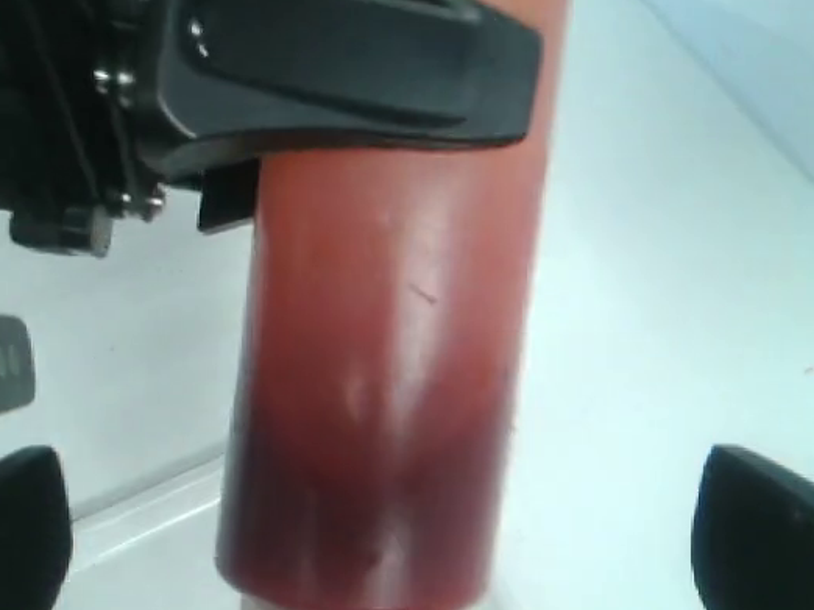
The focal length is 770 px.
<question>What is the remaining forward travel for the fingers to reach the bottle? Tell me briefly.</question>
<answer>Measured along the approach axis, the fingertips are short of the bottle by 0.8 cm.</answer>
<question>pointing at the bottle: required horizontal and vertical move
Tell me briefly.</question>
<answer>Centering the claw on the bottle means moving it 0.2 cm right and 3.7 cm up.</answer>
